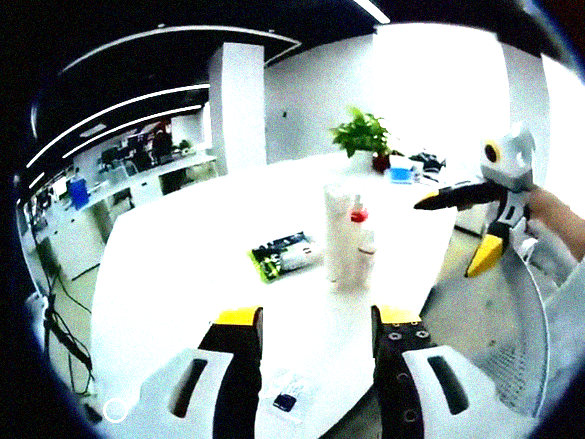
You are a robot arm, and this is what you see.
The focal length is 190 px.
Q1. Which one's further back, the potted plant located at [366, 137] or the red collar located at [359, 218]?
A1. the potted plant

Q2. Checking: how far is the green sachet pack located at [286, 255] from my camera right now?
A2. 354 mm

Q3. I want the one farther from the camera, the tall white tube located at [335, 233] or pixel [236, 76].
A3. pixel [236, 76]

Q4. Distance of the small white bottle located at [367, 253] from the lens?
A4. 274 mm

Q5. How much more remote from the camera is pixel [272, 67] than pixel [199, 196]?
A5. 1850 mm

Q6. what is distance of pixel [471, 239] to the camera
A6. 1653 mm

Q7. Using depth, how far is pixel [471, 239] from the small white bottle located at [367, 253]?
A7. 2222 mm

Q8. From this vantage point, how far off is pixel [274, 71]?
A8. 2640 mm

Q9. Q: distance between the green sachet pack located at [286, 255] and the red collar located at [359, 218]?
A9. 155 mm

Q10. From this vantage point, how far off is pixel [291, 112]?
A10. 2793 mm

